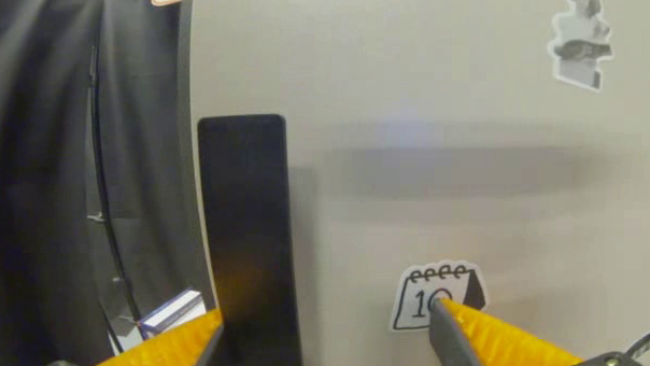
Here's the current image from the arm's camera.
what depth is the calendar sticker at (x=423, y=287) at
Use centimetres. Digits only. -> 13.2
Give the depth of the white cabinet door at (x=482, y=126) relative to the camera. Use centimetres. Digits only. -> 12.0
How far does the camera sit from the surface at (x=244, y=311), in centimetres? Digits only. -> 11.2
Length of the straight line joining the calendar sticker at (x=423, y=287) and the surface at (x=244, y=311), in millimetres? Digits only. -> 70
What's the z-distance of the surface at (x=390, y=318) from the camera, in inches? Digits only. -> 5.3
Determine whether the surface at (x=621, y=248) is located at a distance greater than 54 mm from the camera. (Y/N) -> Y
